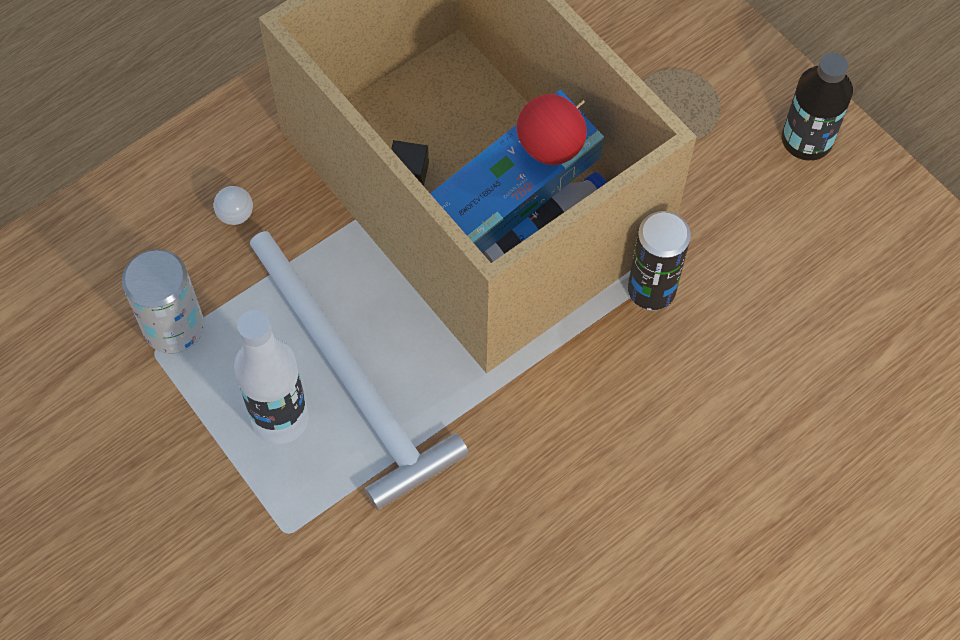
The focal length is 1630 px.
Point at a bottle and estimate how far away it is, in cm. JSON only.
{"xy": [818, 108], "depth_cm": 175.1}
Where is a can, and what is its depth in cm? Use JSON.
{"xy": [163, 300], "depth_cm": 163.0}
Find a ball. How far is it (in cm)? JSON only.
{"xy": [233, 205], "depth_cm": 177.0}
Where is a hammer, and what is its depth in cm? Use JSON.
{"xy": [360, 387], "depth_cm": 169.6}
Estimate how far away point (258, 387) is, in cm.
156.4
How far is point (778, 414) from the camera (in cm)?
171.3
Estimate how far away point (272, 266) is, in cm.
175.7
